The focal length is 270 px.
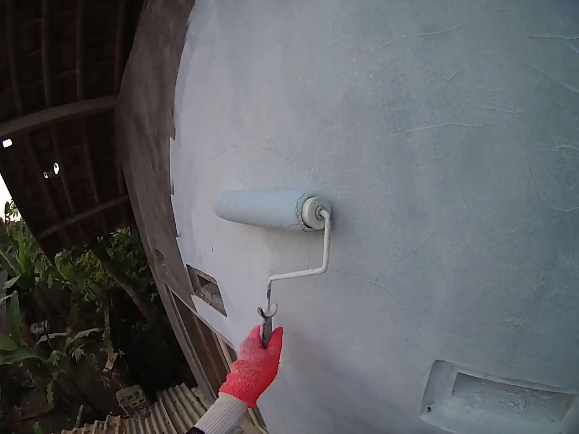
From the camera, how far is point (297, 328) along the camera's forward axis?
0.455m

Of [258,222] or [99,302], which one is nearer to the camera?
[258,222]

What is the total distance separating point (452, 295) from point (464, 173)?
120 mm

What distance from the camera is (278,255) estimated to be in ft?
1.459

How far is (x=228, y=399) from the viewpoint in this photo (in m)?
0.323

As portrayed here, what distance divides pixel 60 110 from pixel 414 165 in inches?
88.18

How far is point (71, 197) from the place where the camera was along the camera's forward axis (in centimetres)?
193.5

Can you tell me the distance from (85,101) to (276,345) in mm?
2069

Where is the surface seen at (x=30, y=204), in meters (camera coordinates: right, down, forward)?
(-2.335, -0.165, 1.552)

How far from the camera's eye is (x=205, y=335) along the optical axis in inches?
59.14

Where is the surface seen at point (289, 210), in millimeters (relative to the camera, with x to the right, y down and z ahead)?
(0, -7, 313)

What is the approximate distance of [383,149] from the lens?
0.828 ft

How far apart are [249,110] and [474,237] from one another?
35.8 cm

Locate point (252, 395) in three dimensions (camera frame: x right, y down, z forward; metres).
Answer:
(-0.048, 0.269, 0.331)

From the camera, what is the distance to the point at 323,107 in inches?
11.44

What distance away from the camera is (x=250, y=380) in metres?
0.346

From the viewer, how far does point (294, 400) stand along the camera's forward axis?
0.563 metres

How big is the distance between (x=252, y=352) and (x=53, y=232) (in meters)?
3.027

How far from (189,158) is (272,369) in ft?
1.716

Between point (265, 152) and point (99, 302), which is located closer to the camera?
point (265, 152)
